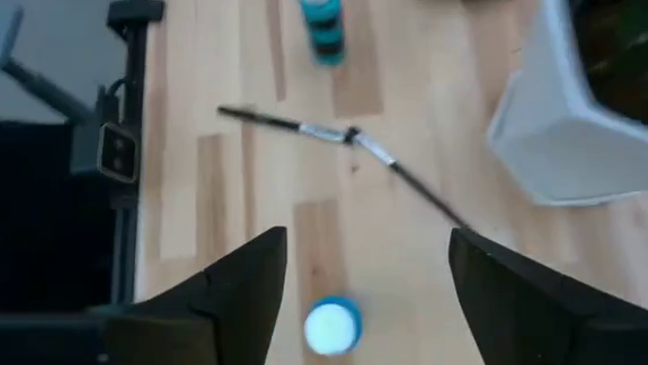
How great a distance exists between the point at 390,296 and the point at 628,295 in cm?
18.2

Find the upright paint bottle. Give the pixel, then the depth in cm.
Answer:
(334, 325), 19.8 cm

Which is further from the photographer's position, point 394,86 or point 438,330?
point 394,86

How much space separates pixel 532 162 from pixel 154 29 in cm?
38.1

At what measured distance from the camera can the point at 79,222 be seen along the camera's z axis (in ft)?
1.12

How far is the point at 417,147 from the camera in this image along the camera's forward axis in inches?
12.65

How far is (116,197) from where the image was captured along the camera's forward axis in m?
0.34

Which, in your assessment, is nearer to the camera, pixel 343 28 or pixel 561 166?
pixel 561 166

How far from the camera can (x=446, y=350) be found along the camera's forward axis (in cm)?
27.8

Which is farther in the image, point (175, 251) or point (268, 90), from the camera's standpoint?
point (268, 90)

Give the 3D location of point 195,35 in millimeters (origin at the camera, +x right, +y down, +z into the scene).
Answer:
(-132, -152, 379)

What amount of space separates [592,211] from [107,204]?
16.53 inches

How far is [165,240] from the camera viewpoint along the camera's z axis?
1.066 feet

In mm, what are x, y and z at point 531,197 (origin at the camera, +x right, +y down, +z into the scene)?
(171, 13, 295)

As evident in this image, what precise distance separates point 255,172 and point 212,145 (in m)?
0.05

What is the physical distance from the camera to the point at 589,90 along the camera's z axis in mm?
197

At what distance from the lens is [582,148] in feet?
0.66

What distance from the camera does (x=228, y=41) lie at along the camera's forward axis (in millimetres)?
372
